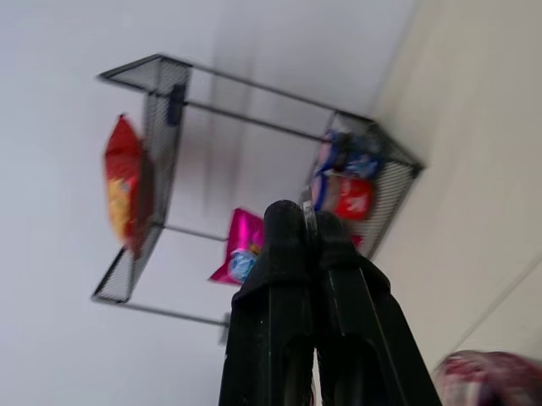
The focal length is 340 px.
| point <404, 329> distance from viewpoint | 0.061 m |
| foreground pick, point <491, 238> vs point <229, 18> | point <491, 238> |
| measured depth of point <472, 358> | 0.166 m |
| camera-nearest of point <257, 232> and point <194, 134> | point <257, 232> |
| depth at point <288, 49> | 0.519 m |
